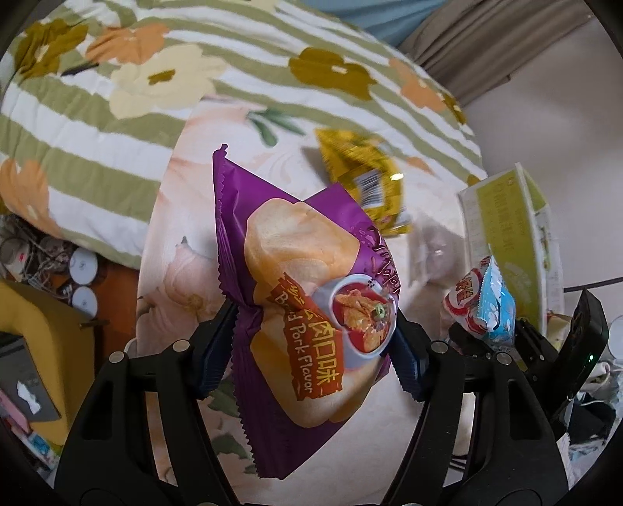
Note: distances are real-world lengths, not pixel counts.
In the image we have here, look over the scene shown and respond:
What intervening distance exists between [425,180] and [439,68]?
1.297m

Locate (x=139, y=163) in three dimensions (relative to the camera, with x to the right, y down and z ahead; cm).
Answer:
(-29.8, -13.0, 32.3)

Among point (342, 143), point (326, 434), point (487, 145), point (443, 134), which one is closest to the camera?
point (326, 434)

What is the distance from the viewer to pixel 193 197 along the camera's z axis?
0.541 feet

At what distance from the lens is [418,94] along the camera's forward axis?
2.369 ft

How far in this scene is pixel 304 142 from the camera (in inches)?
8.88

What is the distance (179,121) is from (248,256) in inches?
16.89

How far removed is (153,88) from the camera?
0.350 meters

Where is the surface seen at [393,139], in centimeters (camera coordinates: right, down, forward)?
(22.1, -26.8, 58.4)

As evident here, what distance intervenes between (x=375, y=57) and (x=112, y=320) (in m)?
1.328

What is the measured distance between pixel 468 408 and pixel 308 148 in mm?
430

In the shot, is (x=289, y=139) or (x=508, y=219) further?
(x=508, y=219)

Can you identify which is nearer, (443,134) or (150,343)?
(150,343)

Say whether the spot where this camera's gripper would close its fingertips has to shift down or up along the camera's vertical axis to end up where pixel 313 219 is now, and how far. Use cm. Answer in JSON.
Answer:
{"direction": "up", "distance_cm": 4.2}

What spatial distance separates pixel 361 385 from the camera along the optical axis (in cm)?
7.6

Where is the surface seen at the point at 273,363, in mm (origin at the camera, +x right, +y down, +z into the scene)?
(-13, 42, 73)

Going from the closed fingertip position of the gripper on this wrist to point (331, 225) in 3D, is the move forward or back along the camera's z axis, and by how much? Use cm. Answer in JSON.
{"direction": "back", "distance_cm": 3.6}

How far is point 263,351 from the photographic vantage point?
7.5 cm

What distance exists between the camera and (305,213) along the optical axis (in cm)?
9.2

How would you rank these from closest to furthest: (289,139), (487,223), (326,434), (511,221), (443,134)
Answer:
(326,434), (289,139), (511,221), (487,223), (443,134)

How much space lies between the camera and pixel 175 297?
14.2cm

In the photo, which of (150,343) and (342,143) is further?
(342,143)

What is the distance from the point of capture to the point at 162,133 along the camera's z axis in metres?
0.347

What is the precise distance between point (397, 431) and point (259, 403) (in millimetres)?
220

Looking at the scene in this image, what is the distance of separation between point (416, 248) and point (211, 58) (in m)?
0.580

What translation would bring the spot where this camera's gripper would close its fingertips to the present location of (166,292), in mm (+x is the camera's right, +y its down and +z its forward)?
(-99, 2, 10)

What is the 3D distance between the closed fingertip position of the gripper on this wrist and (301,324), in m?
0.055
